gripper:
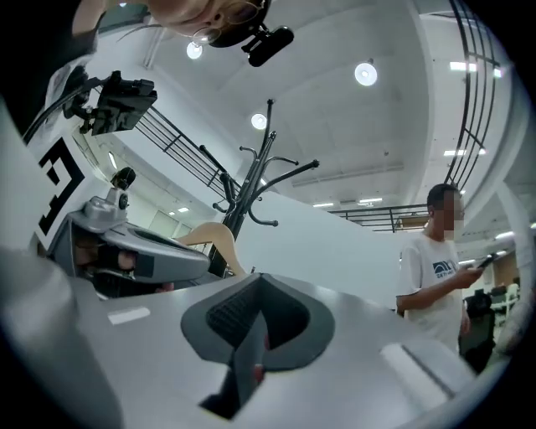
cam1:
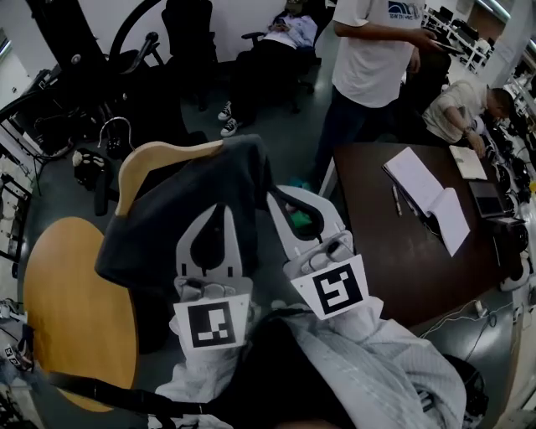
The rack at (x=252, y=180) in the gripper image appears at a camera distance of 0.4 m.
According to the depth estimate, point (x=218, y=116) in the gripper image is 3.6 m from the camera.
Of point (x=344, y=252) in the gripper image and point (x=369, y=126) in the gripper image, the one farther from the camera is point (x=369, y=126) in the gripper image.
